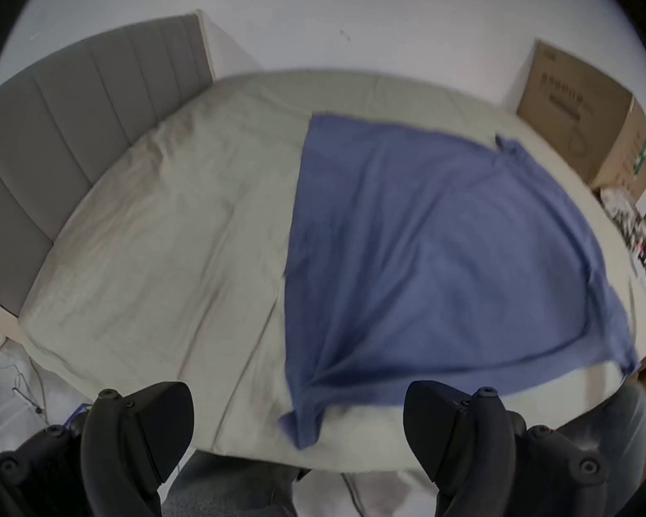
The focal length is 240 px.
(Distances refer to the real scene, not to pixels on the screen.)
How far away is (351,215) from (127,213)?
32.0 centimetres

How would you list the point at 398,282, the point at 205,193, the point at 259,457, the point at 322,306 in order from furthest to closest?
the point at 205,193, the point at 398,282, the point at 322,306, the point at 259,457

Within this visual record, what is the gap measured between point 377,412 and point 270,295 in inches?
5.08

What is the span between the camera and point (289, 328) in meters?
0.179

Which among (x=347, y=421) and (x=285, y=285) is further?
(x=285, y=285)

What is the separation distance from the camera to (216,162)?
12.73 inches

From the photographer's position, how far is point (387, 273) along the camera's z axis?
0.717ft

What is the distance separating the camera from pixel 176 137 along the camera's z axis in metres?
0.399

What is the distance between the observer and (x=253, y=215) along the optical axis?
25.5 centimetres

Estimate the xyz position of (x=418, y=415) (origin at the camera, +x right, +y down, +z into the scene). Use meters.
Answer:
(0.042, 0.065, 0.079)

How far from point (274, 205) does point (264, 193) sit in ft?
0.088

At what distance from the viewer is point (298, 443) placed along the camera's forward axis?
12.9cm

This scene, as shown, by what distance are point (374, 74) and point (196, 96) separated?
0.681m

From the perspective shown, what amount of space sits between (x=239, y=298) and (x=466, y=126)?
0.641m

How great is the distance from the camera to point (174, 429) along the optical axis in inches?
2.42

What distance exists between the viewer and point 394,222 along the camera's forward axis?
0.258 m

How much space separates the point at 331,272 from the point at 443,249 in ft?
0.431

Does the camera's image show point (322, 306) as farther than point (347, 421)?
Yes

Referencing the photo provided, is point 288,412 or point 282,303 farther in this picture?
point 282,303

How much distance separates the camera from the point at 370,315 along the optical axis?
19.2cm

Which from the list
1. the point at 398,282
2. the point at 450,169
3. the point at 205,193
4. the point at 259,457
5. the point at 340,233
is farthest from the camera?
the point at 450,169

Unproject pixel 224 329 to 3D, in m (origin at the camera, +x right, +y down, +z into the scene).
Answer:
(-0.081, 0.059, 0.177)

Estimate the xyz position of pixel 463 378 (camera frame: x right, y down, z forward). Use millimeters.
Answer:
(124, 100, 162)
